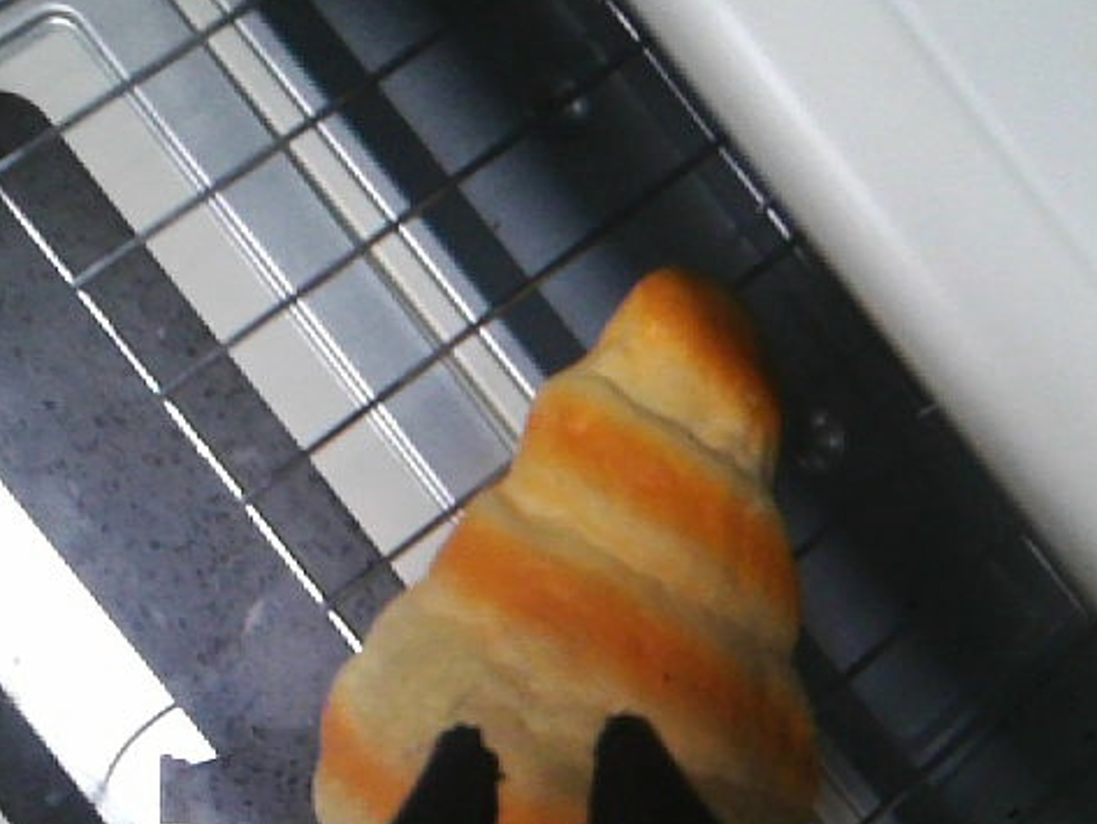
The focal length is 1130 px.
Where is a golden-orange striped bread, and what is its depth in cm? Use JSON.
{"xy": [620, 576], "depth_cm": 16.2}
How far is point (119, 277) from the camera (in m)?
0.246
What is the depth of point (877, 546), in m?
0.267
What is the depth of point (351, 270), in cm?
23.9
